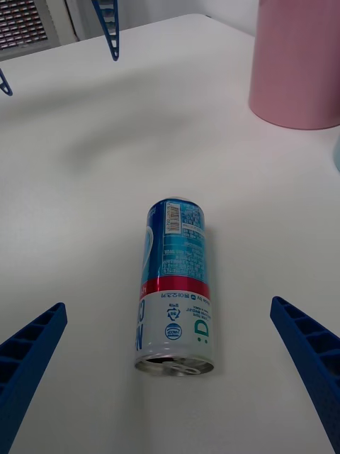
Teleop here, how wide is the can so I can set the jaws?
Options: 8 cm | 5 cm | 13 cm
5 cm
The can — how long is it?
Options: 14 cm | 8 cm
14 cm
When you look at this picture and think about how far things are from the camera, which would you say is nearer, the can or the pink bin?
Options: the can | the pink bin
the can
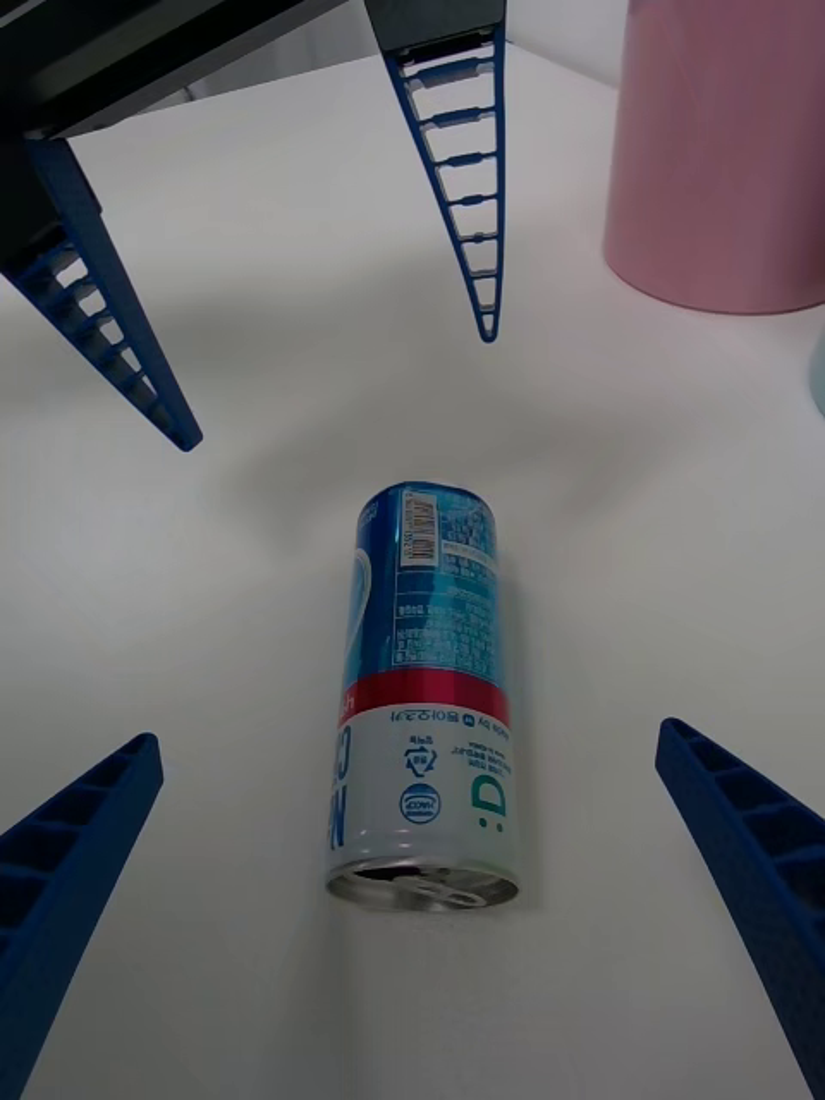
When you look at this picture and think about how far things are from the camera, which would you say is nearer, the pink bin or the can?
Options: the can | the pink bin
the can
